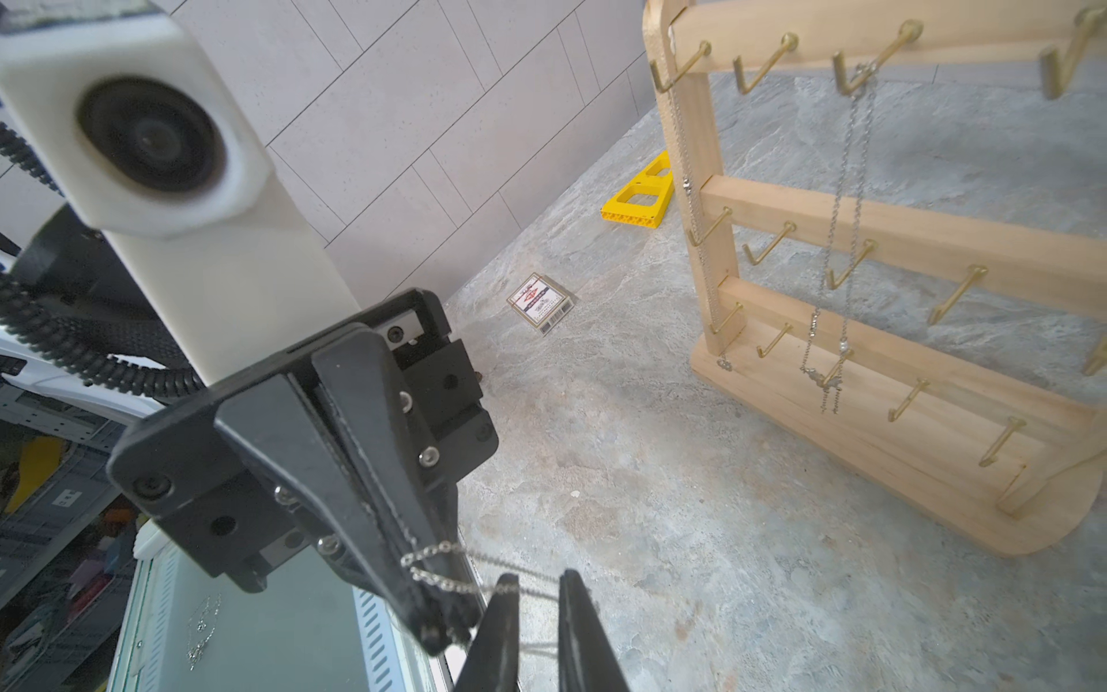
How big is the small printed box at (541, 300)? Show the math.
Real size ~ 6.3 cm
Edge pixels: (525, 318), (557, 284)
Size in the image = sqrt((557 - 525)**2 + (318 - 284)**2) = 47 px
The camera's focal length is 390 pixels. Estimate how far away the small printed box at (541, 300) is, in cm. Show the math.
Depth = focal length * real size / size in the image = 390 * 6.3 / 47 = 52.3 cm
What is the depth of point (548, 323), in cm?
52.7
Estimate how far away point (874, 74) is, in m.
0.129
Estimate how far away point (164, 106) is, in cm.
8.7
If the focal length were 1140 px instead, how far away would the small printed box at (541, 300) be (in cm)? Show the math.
Depth = focal length * real size / size in the image = 1140 * 6.3 / 47 = 152.8 cm
